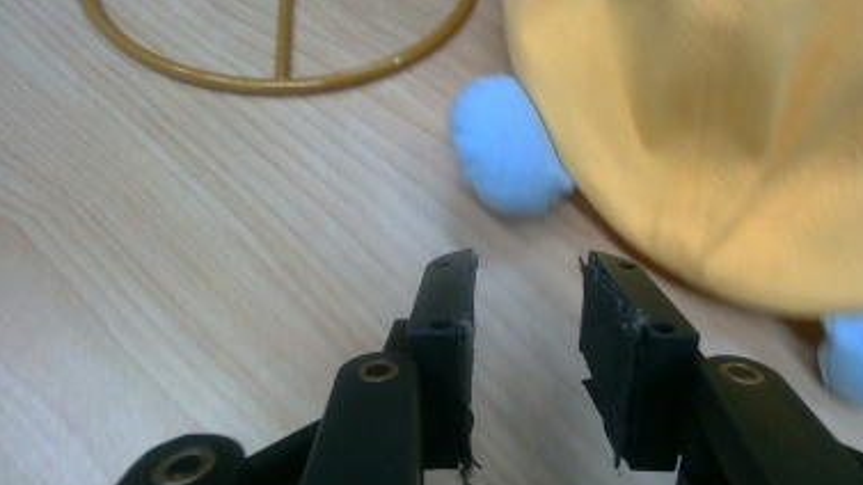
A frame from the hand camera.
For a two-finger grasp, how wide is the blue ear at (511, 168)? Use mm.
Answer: approximately 27 mm
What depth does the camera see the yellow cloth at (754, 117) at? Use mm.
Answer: approximately 132 mm
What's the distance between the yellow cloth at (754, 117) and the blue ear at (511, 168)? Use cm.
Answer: approximately 6.6 cm
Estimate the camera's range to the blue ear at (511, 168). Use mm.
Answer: approximately 141 mm
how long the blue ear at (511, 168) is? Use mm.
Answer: approximately 42 mm
